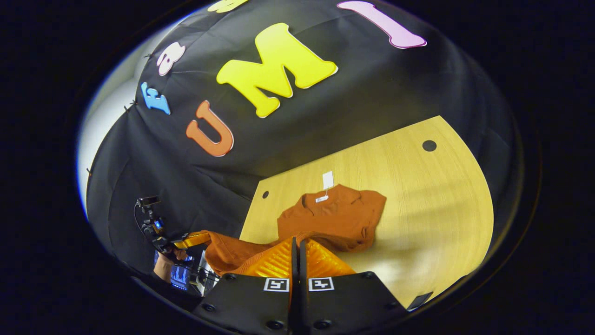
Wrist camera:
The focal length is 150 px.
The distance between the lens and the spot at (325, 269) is 3.2 in.
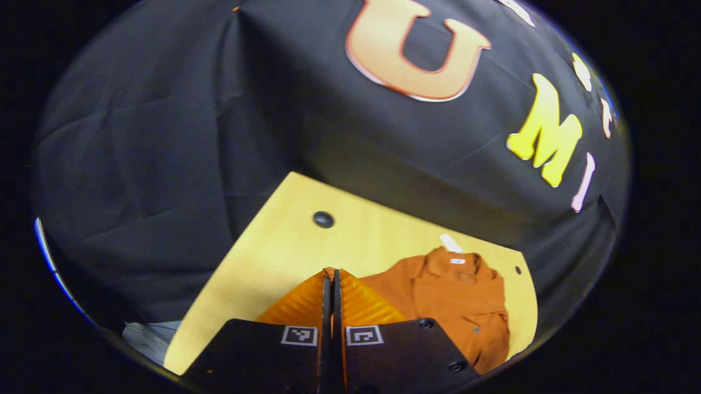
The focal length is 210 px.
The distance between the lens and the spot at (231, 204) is 22.3 in.
